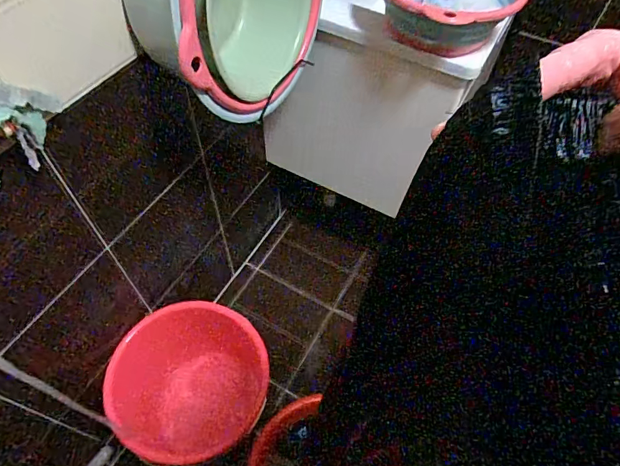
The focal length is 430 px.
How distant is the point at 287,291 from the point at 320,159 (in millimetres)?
493

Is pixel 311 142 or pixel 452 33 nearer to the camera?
pixel 452 33

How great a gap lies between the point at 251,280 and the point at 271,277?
6.6 cm

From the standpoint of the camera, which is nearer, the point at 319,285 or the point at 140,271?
the point at 140,271

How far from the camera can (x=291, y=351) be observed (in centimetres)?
143.1

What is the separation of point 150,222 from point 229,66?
0.454 m

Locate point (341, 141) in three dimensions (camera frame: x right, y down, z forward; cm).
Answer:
(8.5, -24.8, 115.5)

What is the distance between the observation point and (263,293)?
57.74 inches

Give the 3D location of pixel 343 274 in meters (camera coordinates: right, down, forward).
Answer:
(0.117, 0.143, 1.460)

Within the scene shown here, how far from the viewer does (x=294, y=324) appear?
4.773ft

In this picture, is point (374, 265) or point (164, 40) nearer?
point (164, 40)

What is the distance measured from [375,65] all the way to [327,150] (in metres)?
0.315

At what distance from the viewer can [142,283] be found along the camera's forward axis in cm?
115.9

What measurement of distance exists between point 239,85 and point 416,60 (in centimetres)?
55.4

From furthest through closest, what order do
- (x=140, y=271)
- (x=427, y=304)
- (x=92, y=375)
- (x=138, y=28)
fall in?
(x=427, y=304) → (x=140, y=271) → (x=92, y=375) → (x=138, y=28)

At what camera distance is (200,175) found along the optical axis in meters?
1.083

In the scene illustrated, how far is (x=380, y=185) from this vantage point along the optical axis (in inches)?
49.24

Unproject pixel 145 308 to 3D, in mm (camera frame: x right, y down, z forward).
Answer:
(-413, 190, 1086)

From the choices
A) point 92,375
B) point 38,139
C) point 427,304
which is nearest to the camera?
point 38,139

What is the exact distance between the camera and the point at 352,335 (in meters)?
1.436

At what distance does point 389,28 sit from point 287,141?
440 mm

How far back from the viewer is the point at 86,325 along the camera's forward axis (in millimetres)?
1016

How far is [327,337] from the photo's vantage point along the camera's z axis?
1.428m
